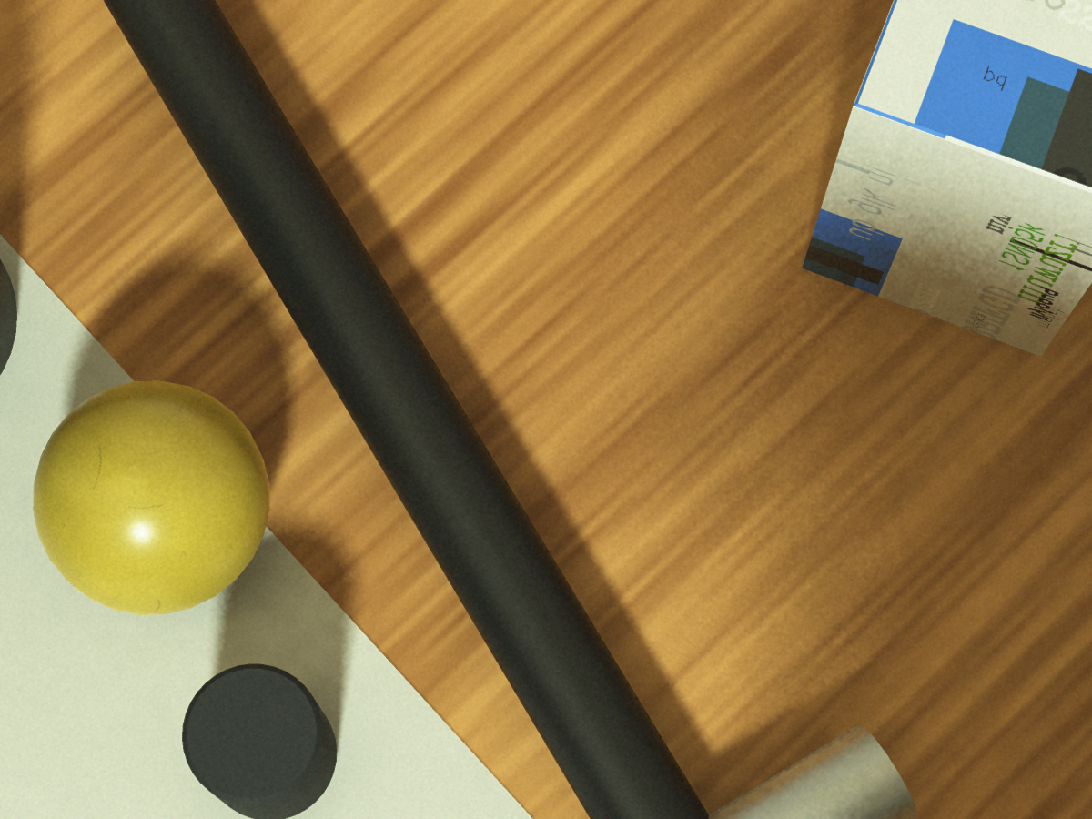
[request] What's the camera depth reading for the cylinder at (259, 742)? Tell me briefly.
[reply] Roughly 60.9 centimetres from the viewpoint.
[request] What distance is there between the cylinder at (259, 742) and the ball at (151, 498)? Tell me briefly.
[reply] It's about 6.2 centimetres.
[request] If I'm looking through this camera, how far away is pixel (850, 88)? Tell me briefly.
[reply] Its depth is about 69.5 centimetres.
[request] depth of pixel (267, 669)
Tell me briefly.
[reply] Looks like 61.4 centimetres.
